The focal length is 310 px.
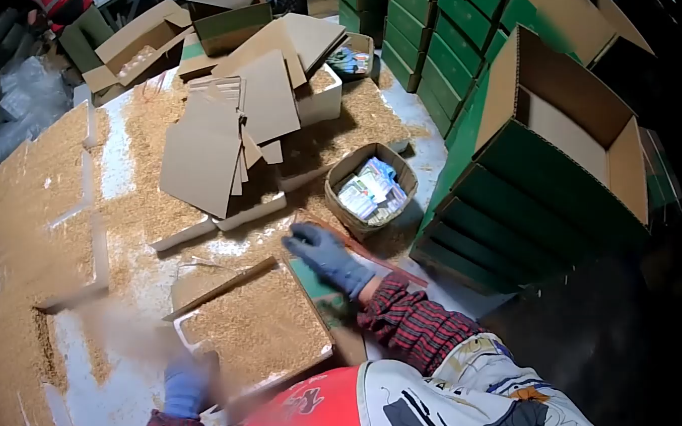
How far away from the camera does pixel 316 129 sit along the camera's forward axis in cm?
79.0

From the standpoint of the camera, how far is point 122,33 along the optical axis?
1.251 meters

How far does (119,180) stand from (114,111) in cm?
34.9

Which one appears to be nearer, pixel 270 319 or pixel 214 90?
pixel 270 319

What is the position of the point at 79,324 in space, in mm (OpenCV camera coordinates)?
(-748, 323, 612)

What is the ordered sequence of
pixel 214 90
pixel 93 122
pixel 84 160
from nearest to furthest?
pixel 214 90
pixel 84 160
pixel 93 122

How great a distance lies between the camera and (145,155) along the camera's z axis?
0.805m

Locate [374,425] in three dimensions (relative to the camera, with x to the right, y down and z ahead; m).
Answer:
(0.039, 0.191, 0.232)

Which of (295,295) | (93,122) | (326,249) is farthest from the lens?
(93,122)

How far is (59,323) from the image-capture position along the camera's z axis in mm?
596

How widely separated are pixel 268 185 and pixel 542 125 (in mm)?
588

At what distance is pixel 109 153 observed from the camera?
819mm

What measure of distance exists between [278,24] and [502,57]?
477 mm

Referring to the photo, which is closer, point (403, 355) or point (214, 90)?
point (403, 355)

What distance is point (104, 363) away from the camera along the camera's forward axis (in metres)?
0.576

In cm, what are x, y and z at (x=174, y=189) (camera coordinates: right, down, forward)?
(-41.1, -6.4, 69.0)

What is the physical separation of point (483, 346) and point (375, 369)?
0.148 meters

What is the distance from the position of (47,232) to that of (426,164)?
1169 mm

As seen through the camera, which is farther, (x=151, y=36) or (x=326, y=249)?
(x=151, y=36)

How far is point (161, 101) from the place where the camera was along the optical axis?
0.892 meters

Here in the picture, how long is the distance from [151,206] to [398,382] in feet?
2.275

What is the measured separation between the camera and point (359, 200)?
72.4 centimetres

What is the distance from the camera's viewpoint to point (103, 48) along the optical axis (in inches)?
48.06
